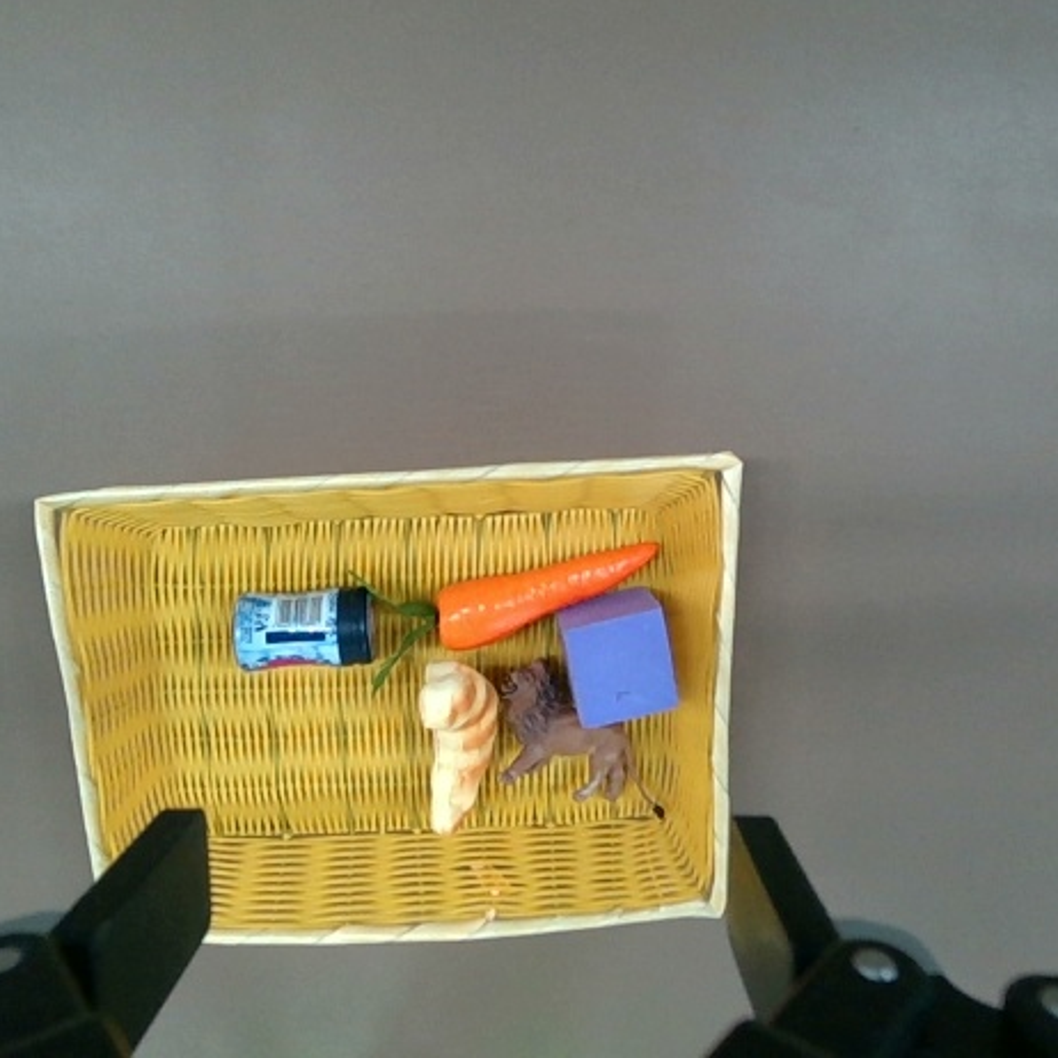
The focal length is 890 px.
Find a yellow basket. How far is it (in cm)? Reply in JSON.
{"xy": [305, 766], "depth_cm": 58.0}
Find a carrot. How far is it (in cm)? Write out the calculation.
Position in the image: (482, 610)
Edges: (437, 622), (618, 582)
Size in the image = sqrt((618 - 437)**2 + (622 - 582)**2) = 185 px
Physical size ~ 11.4 cm
Distance from the camera = focal length * physical size / size in the image = 890 * 11.4 / 185 = 54.8 cm
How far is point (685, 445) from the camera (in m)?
0.552
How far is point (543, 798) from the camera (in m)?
0.587
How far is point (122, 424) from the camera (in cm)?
53.5
